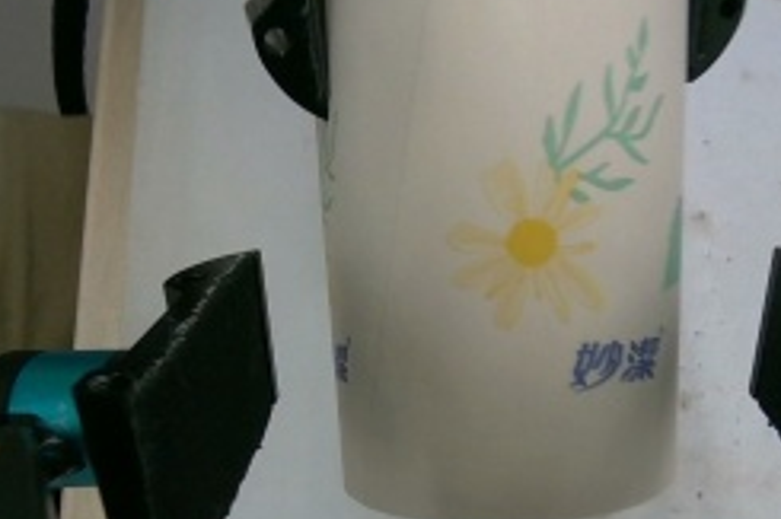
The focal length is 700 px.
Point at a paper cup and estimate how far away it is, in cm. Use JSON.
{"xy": [502, 148], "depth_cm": 7.7}
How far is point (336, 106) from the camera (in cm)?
9.0
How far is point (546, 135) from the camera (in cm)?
7.7
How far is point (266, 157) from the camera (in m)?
0.248
